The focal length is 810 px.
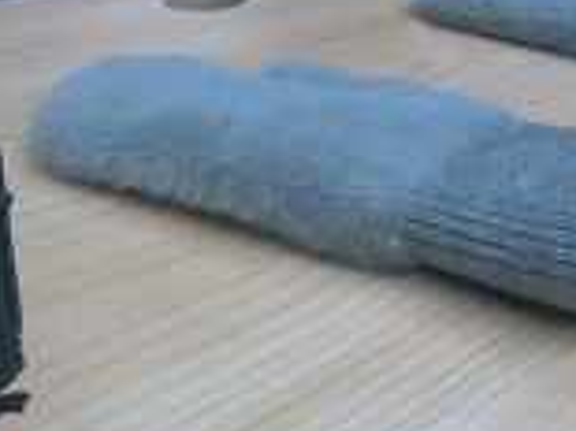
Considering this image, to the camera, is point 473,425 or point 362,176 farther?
point 362,176

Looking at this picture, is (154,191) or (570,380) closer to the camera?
(570,380)

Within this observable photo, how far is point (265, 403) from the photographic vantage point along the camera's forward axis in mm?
190

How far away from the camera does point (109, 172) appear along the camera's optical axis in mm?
274

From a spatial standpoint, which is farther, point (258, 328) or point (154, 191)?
point (154, 191)

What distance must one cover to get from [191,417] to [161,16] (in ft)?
1.062

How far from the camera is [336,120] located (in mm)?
254

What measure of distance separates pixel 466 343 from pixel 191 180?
10.2 centimetres

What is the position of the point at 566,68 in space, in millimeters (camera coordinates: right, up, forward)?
(135, 71, 379)

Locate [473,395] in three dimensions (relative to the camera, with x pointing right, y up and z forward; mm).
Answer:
(44, -42, 189)

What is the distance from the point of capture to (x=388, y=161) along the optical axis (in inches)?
9.29

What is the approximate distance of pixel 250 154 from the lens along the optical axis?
0.248m

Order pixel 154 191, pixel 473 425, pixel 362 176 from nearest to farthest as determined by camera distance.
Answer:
pixel 473 425 < pixel 362 176 < pixel 154 191

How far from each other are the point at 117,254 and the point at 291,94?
0.259 feet

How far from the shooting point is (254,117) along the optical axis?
0.257 m

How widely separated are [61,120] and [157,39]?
0.157 m

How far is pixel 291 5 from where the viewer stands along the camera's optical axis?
48.0 cm

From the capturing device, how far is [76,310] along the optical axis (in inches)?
8.78

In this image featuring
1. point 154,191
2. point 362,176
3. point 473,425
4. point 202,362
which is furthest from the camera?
point 154,191

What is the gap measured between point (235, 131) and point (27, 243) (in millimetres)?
72

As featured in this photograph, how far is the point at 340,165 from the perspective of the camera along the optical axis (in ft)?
0.776

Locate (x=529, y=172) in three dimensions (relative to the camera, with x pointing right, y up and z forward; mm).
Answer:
(66, 12, 216)
